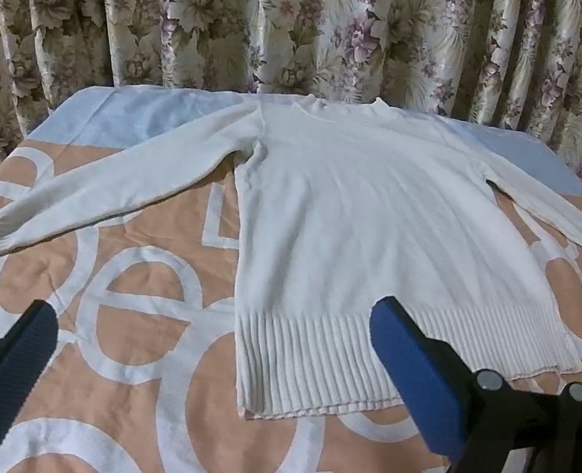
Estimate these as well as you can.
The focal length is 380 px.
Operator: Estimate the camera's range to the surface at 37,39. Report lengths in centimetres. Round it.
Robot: It's about 64 centimetres away.
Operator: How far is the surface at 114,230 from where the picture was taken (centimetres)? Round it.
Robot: 37 centimetres or so.
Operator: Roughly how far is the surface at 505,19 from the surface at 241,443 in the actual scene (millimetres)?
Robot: The distance is about 933 millimetres.
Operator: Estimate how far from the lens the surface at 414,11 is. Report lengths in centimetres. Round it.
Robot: Maybe 76 centimetres.
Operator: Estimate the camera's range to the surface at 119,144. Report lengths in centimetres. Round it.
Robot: The camera is 50 centimetres from the surface at 119,144.
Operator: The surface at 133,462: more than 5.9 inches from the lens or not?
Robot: yes
